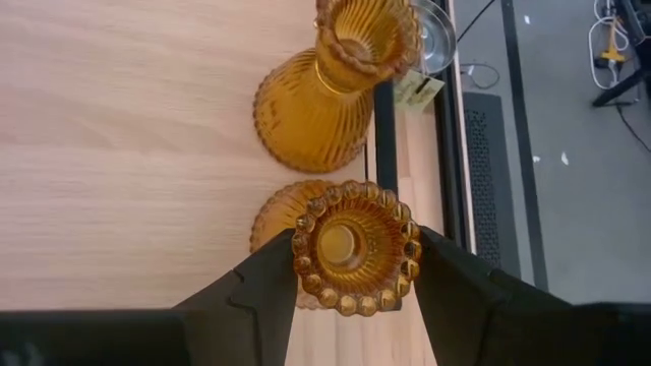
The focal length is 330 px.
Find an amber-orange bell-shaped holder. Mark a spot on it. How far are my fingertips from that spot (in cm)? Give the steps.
Where the fingertips would meet: at (354, 241), depth ≈ 10.9 cm
Amber-orange bell-shaped holder: at (356, 244), depth ≈ 10.8 cm
Forward = object depth - fingertip depth = 10.8 - 10.9 = -0.1 cm
Right of the fingertips ≈ 0.1 cm
Down from the fingertips ≈ 0.1 cm
Distance = sqrt(forward^2 + right^2 + down^2) = sqrt((-0.1)^2 + 0.1^2 + 0.1^2) = 0.2 cm
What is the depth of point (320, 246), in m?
0.105
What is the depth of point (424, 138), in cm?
39.0
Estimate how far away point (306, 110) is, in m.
0.159
